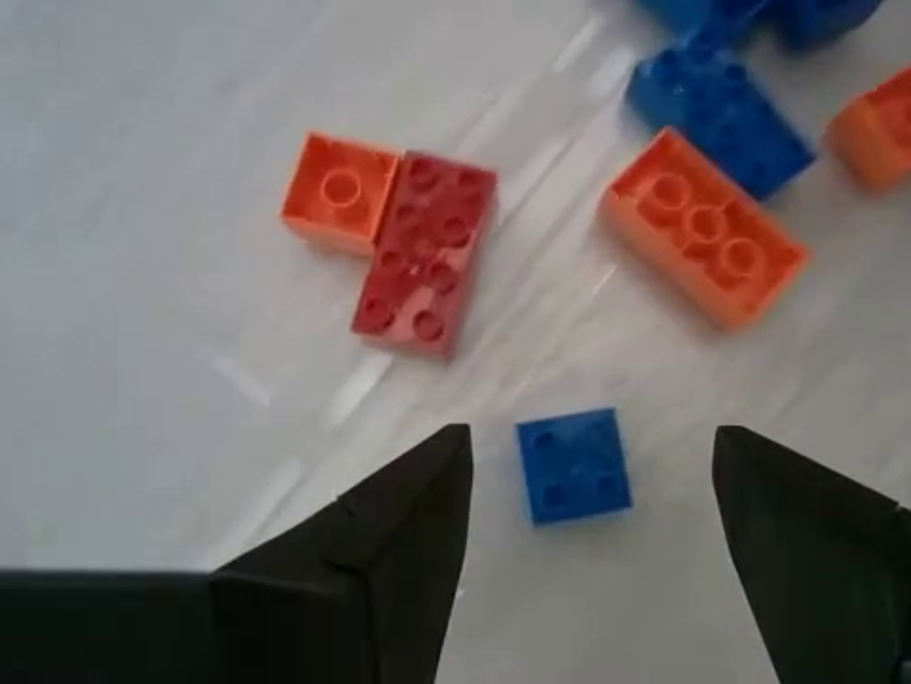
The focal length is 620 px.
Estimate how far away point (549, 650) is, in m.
0.203
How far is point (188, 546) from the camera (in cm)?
20.4
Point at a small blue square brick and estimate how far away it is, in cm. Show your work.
Location: (574, 466)
Opposite edges: (564, 414), (582, 517)
Size in the image = √((582 - 564)² + (517 - 414)²) = 105 px
True size ≈ 3.2 cm
Distance = focal length · true size / size in the image = 620 · 3.2 / 105 = 18.9 cm
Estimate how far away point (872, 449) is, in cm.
21.8
